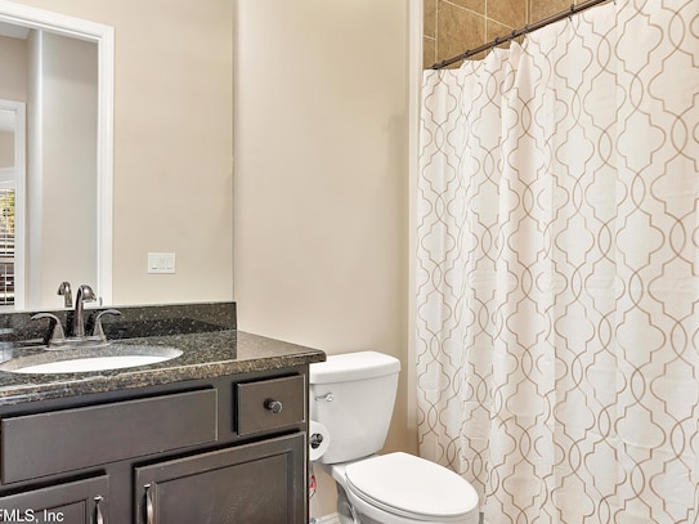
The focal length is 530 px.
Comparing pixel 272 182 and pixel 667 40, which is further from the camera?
pixel 272 182

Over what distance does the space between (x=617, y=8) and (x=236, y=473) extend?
1.67 m

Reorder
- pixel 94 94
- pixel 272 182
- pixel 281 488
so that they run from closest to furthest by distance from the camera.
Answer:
pixel 281 488 < pixel 94 94 < pixel 272 182

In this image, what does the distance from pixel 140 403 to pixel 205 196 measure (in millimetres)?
846

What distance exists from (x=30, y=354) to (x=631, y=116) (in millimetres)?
1776

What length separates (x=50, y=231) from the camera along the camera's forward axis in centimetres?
154

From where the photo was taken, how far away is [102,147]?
1606mm

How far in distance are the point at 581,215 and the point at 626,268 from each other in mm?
220

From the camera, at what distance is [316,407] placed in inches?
70.8

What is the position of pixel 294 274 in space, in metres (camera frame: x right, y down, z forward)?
(-0.21, 0.05, 1.98)

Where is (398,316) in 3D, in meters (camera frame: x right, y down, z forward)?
(0.21, 0.24, 2.30)

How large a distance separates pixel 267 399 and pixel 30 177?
95 cm

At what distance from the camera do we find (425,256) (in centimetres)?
220

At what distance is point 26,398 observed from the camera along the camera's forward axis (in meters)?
0.98

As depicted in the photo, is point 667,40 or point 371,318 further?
point 371,318

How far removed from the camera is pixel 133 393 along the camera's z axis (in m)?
1.12

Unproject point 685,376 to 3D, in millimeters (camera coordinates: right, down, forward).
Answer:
(908, 310, 1451)

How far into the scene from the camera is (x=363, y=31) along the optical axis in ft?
7.08

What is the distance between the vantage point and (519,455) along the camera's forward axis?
6.05ft

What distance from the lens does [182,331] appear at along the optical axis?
172cm

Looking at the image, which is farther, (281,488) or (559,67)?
(559,67)

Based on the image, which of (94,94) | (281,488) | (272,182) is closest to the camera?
(281,488)

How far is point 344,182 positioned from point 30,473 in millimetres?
1459
